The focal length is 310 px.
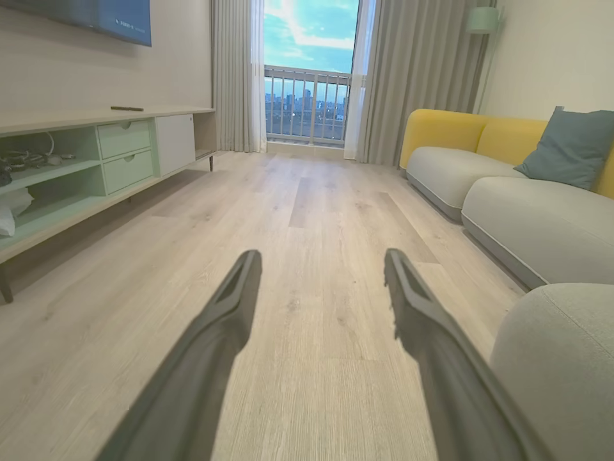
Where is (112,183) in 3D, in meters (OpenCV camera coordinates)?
(-0.820, -0.199, 1.365)

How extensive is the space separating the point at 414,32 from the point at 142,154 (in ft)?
10.256

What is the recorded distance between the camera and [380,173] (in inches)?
124.58

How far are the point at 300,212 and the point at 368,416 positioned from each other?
1307mm

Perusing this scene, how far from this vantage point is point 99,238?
140.1 centimetres

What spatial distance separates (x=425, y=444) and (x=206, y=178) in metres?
2.231

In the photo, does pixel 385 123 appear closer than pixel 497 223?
No

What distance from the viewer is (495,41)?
3068 millimetres

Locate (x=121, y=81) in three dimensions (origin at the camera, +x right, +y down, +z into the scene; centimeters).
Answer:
(-111.0, -89.1, 189.8)

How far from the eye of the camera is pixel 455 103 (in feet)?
11.524

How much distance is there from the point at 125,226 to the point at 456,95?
11.852 ft

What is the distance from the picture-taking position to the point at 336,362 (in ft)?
2.704

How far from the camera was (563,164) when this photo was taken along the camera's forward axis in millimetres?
1549

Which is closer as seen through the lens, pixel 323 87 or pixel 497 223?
pixel 497 223

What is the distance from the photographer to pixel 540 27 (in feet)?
7.823

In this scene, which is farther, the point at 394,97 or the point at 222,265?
the point at 394,97

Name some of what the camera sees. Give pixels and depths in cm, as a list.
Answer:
- low TV cabinet (72, 161): 121.6 cm
- balcony door (308, 77): 366.0 cm
- blue pillow (570, 148): 153.8 cm

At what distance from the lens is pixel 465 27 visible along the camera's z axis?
317.5 cm
